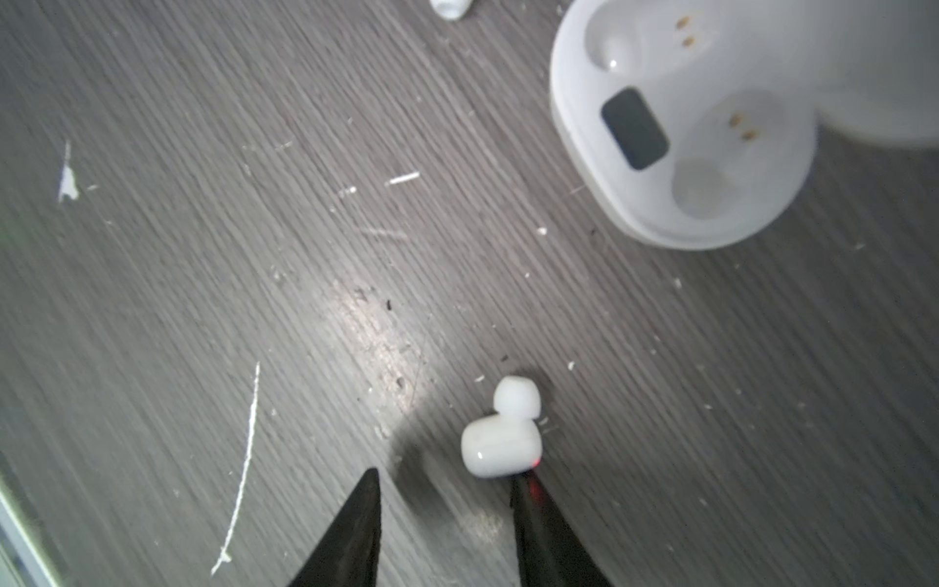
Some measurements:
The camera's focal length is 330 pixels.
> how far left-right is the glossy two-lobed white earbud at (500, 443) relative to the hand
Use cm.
1.5 cm right
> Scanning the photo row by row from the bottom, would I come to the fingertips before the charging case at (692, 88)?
Yes
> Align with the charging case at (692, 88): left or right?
Right
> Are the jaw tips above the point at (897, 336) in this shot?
No
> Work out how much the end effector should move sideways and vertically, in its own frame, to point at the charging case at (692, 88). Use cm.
5.0 cm right and 9.3 cm up
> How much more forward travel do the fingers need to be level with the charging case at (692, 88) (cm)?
~1.4 cm
